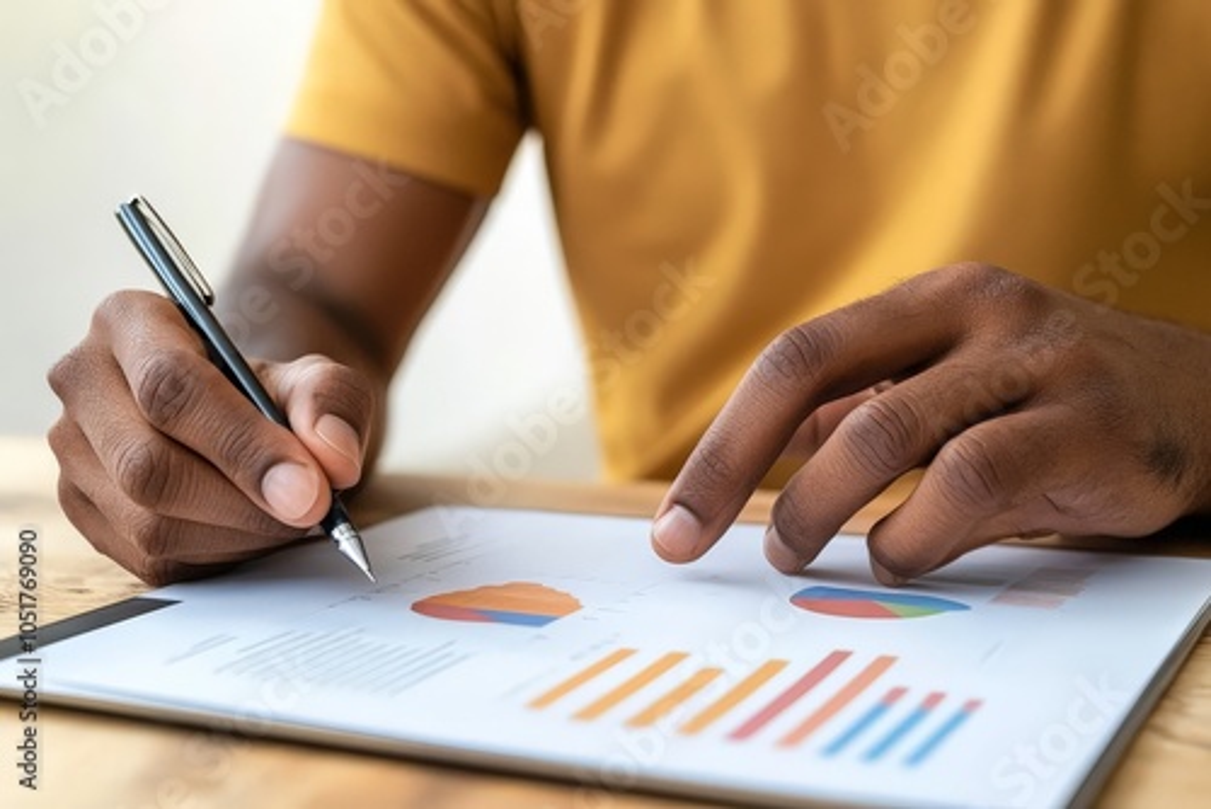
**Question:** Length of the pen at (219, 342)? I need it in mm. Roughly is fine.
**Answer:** 133 mm.

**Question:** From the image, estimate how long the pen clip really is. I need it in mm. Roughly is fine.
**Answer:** 39 mm.

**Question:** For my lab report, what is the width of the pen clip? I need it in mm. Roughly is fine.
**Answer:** 5 mm.

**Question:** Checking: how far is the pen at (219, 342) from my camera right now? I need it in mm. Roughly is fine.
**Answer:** 660 mm.

